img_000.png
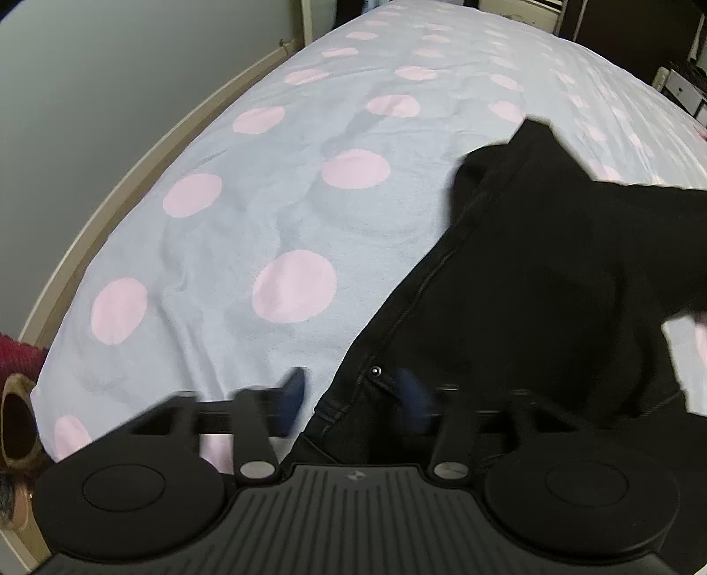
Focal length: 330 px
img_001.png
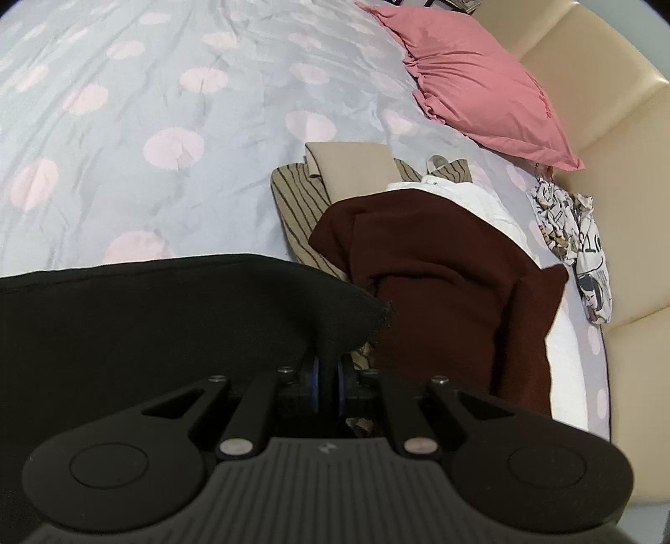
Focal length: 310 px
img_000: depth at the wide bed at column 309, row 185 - 322 millimetres.
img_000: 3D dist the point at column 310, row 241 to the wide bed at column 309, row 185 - 71 millimetres.
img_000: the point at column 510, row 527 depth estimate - 43 millimetres.
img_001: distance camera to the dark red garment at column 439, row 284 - 230 millimetres.
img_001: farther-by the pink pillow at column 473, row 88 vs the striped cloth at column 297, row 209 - 203 millimetres.
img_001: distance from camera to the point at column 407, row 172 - 390 millimetres.
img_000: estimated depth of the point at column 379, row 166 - 335 millimetres.
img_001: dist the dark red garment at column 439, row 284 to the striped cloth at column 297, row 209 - 164 millimetres.
